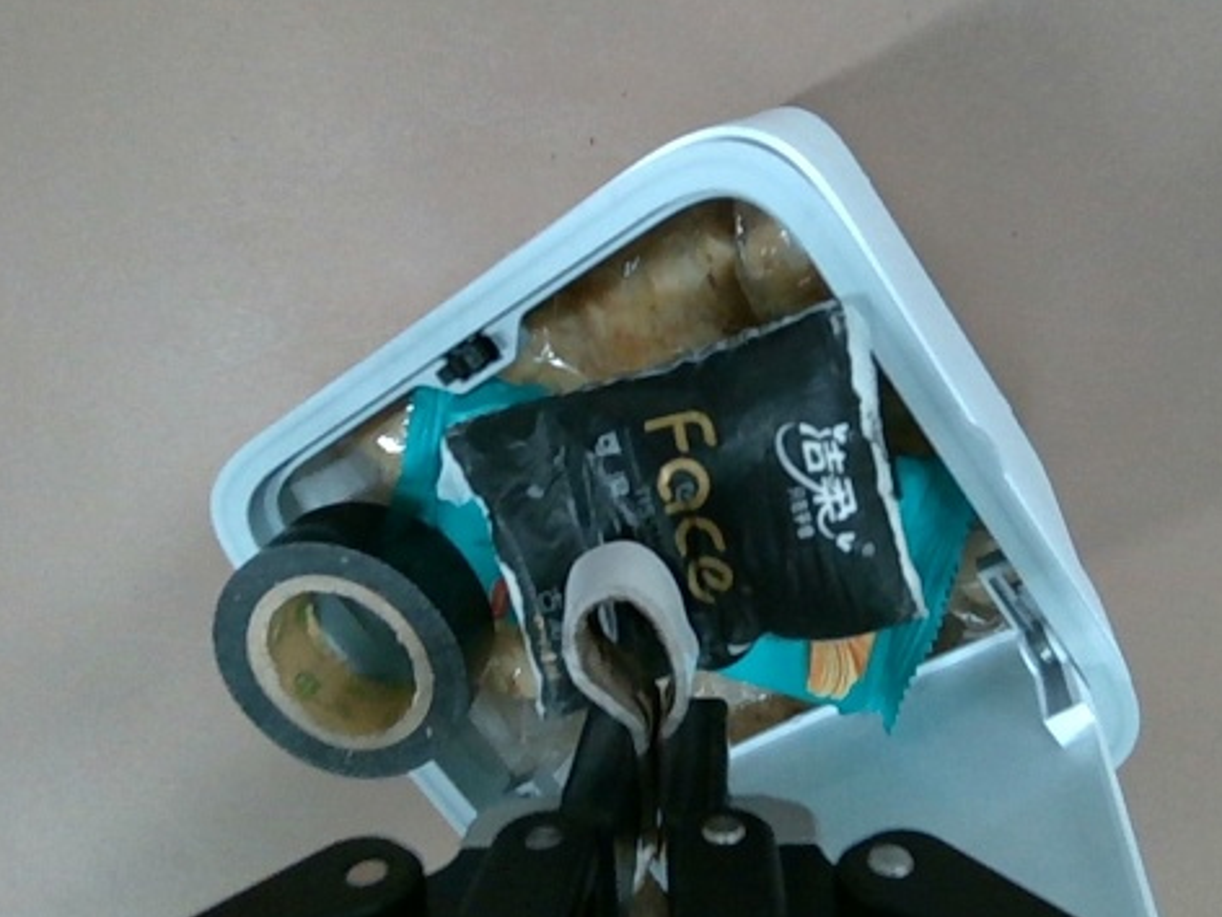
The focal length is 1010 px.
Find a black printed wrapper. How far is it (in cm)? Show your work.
Position in the image: (736, 459)
Opposite edges: (651, 375), (741, 653)
Size in pixels = √((741 - 651)² + (653 - 375)²) = 292 px
True size ≈ 4.9 cm
Depth = focal length · true size / size in pixels = 1010 · 4.9 / 292 = 16.9 cm
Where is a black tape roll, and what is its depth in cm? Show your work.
Position in the image: (350, 630)
Opposite edges: (260, 554), (459, 725)
Size in pixels = √((459 - 260)² + (725 - 554)²) = 262 px
True size ≈ 5.1 cm
Depth = focal length · true size / size in pixels = 1010 · 5.1 / 262 = 19.7 cm
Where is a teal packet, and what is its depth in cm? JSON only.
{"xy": [938, 519], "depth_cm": 19.2}
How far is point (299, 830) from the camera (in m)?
0.399
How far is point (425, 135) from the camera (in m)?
0.293
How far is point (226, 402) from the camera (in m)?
0.335
